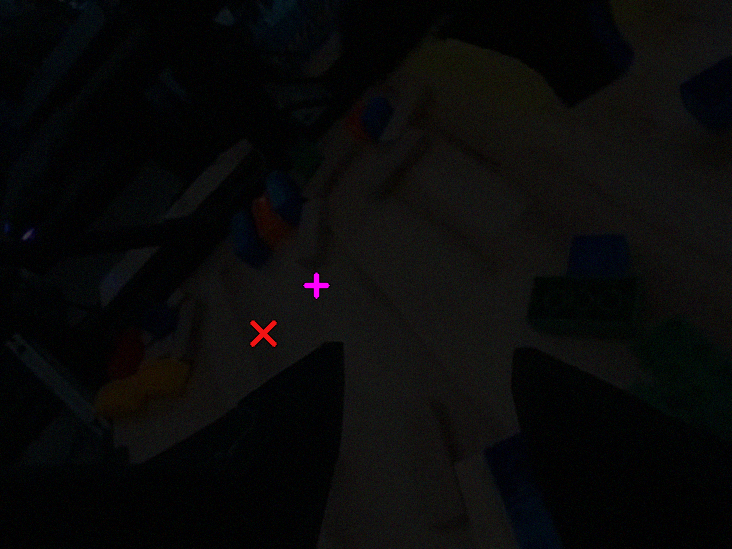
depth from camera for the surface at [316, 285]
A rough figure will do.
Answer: Around 48 cm.
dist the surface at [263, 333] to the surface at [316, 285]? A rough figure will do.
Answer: Around 7 cm.
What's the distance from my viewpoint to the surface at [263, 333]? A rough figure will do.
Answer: Around 49 cm.
